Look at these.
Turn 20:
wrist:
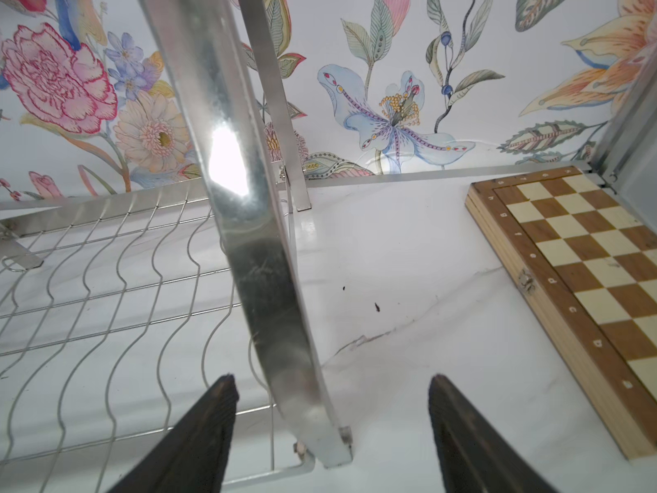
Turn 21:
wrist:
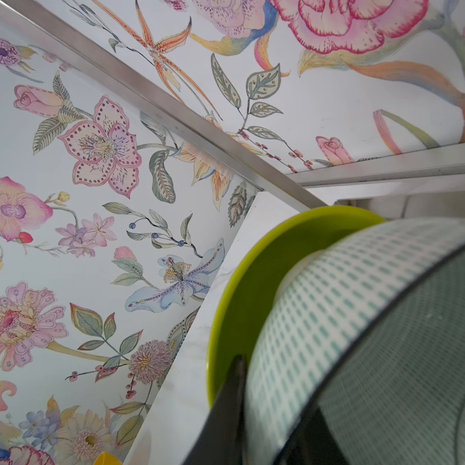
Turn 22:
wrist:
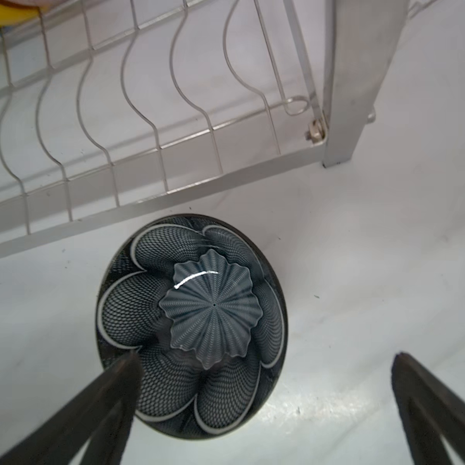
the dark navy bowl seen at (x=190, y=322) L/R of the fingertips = Left
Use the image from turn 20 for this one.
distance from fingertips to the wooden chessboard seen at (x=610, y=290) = 26 cm
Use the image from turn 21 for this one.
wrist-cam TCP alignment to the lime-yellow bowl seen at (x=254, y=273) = Left 0 cm, up 3 cm
